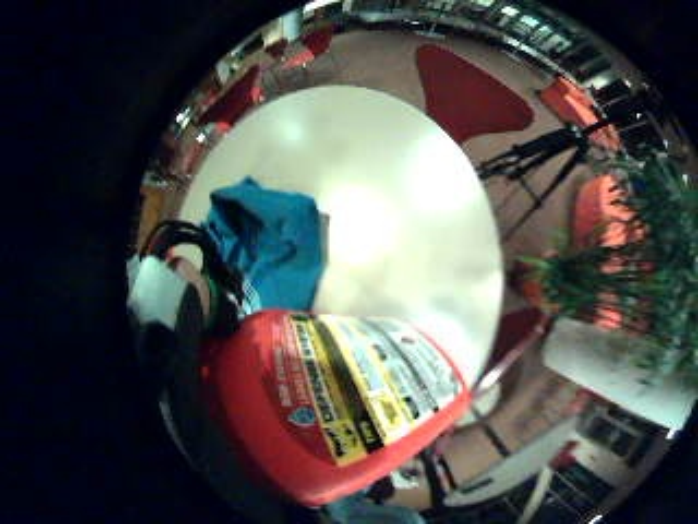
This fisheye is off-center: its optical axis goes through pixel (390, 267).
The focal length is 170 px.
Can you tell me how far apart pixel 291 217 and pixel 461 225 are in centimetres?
25.4

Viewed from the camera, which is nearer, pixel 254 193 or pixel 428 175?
pixel 254 193

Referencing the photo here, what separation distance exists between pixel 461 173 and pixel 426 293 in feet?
0.712

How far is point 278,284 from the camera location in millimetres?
245

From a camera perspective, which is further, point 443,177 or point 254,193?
point 443,177

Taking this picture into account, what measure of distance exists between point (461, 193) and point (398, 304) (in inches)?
8.41

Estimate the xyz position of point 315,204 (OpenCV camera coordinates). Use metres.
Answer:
(-0.108, -0.091, 0.214)

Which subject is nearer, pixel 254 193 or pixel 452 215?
pixel 254 193

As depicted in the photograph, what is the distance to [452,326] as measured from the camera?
0.260 meters

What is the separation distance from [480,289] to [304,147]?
1.367 feet

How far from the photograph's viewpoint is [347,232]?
252 mm

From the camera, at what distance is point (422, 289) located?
0.843 feet

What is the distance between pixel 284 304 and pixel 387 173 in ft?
0.911

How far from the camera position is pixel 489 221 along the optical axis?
0.254 metres

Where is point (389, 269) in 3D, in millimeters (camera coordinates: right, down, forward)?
(-2, 3, 255)

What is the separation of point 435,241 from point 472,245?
0.213ft

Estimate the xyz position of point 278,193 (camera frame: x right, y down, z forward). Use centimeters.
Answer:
(-15.6, -10.4, 18.7)

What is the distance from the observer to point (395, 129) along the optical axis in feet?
0.803

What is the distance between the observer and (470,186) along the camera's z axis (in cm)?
25.0

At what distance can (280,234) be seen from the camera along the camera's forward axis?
19.4cm

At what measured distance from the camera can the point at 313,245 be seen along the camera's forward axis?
8.74 inches
